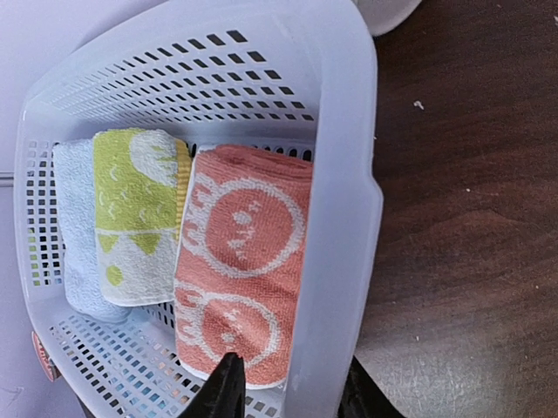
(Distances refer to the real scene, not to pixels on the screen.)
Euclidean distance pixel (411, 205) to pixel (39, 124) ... 339 mm
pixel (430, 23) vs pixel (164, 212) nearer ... pixel (430, 23)
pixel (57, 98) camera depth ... 192 mm
